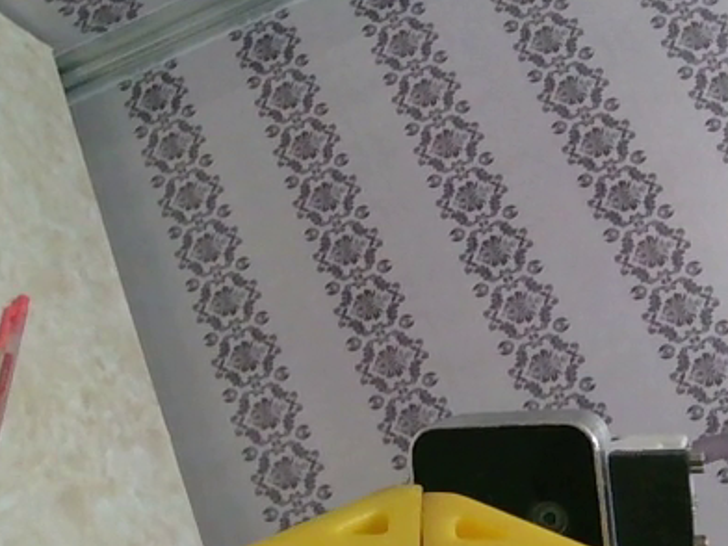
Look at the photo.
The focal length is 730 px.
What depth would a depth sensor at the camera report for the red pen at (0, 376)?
Around 0.48 m
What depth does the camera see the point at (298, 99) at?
Around 0.77 m
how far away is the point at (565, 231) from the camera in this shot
Around 0.69 m
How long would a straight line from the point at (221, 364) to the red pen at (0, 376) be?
Around 0.27 m
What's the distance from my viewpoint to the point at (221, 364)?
Around 0.74 m
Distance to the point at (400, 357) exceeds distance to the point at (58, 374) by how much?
Around 0.16 m
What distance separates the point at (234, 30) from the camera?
Around 0.79 m
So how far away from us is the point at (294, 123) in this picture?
Around 0.76 m
